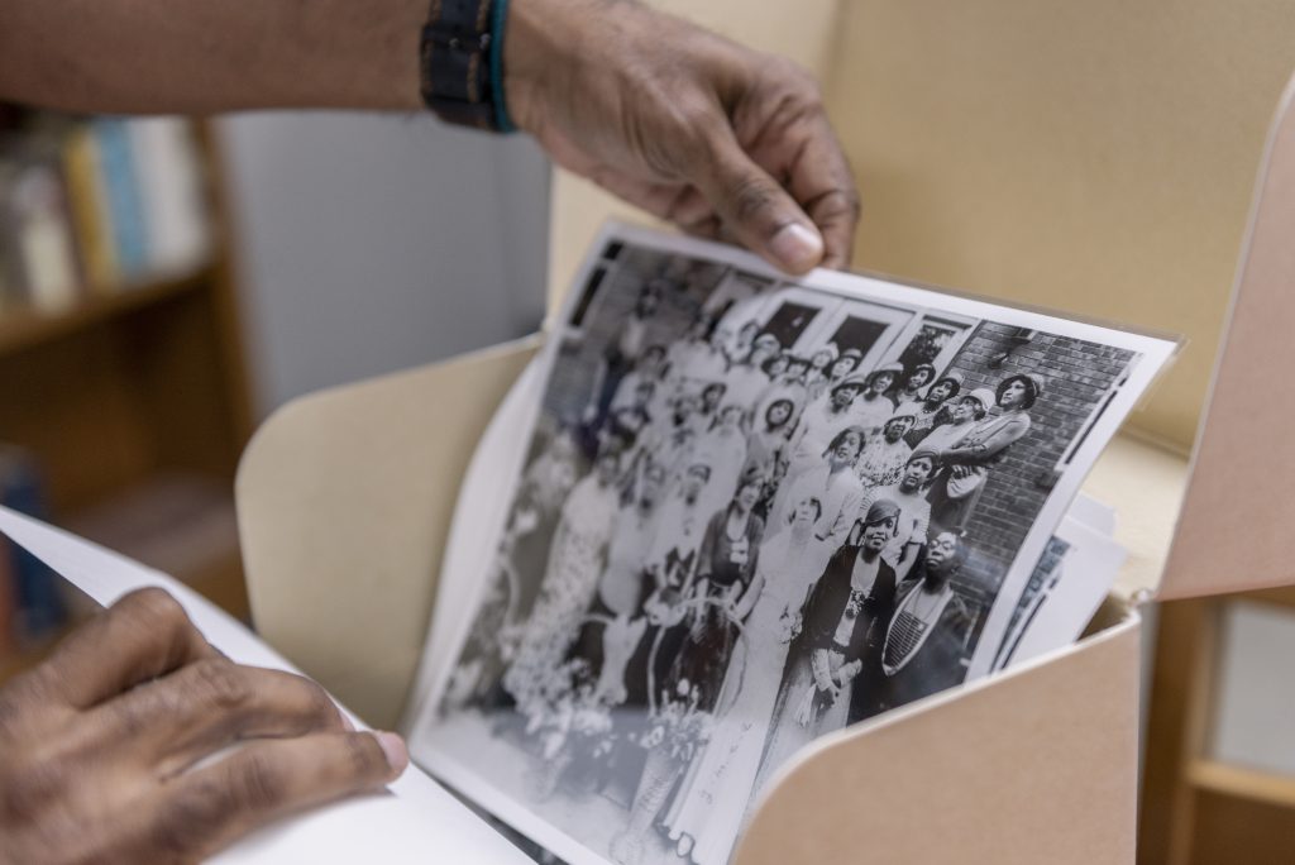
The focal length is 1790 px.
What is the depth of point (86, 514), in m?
2.573
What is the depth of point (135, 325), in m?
2.552
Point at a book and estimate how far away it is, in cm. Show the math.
Location: (90, 206)
Edge pixels: (75, 123), (104, 291)
Apparent span = √((104 - 75)² + (291 - 123)²) = 170 px
Actual span ≈ 21.5 cm
Depth = focal length × actual span / apparent span = 1790 × 21.5 / 170 = 226.4 cm
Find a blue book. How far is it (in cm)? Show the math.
Location: (123, 196)
Edge pixels: (110, 118), (137, 276)
Apparent span = √((137 - 110)² + (276 - 118)²) = 160 px
Actual span ≈ 20.5 cm
Depth = focal length × actual span / apparent span = 1790 × 20.5 / 160 = 229.3 cm
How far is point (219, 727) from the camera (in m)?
0.869
